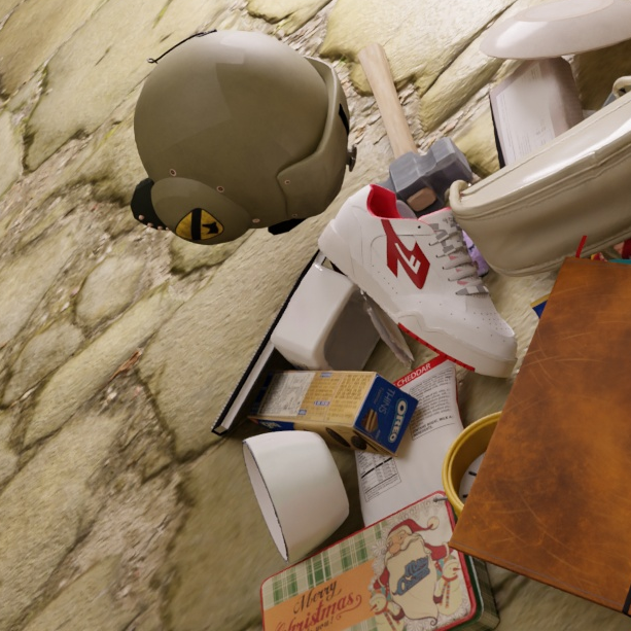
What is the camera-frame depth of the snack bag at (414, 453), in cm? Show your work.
Opposite edges: (434, 358), (391, 514)
Physical size parallel to the image plane ≈ 14.9 cm
Size in pixels = √((434 − 391)² + (514 − 358)²) = 162 px
Focal length ≈ 940 px
Depth = focal length × physical size ÷ size in pixels = 940 × 14.9 ÷ 162 = 86.5 cm
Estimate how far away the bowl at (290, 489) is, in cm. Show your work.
Opposite edges: (258, 435), (303, 558)
Physical size parallel to the image plane ≈ 11.8 cm
Size in pixels = √((303 − 258)² + (558 − 435)²) = 131 px
Depth = focal length × physical size ÷ size in pixels = 940 × 11.8 ÷ 131 = 84.7 cm
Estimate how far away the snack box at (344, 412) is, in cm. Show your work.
Opposite edges: (265, 389), (410, 424)
Physical size parallel to the image plane ≈ 14.1 cm
Size in pixels = √((410 − 265)² + (424 − 389)²) = 149 px
Depth = focal length × physical size ÷ size in pixels = 940 × 14.1 ÷ 149 = 89.0 cm
